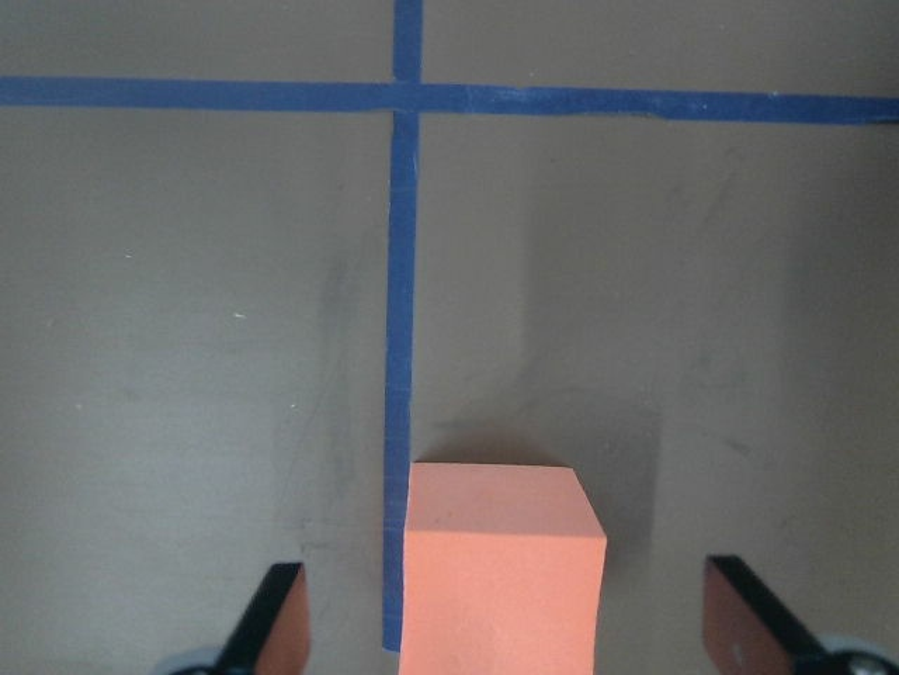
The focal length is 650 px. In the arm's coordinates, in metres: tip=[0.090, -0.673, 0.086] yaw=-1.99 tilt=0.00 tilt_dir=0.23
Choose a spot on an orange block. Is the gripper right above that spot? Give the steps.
Orange block: at (503, 556)
Going straight down, the gripper lands at: (491, 507)
Offset right in the picture ≈ 0.003 m
Offset up in the picture ≈ -0.011 m
Picture right, in the arm's axes = (cos(yaw), sin(yaw)) = (cos(-1.99), sin(-1.99)) = (-0.407, -0.913)
Picture up, in the arm's axes = (-sin(yaw), cos(yaw)) = (0.913, -0.407)
Move = offset right × picture right + offset up × picture up = 0.003 × (-0.407, -0.913) + (-0.011) × (0.913, -0.407) = (-0.011, 0.002) m
New position = tip + move = (0.090, -0.673) + (-0.011, 0.002) = (0.079, -0.671) m
Length of the move = √((-0.011)² + 0.002²) = 0.011 m
Lined up (within 0.02 m)? 0.011 < 0.02, so yes
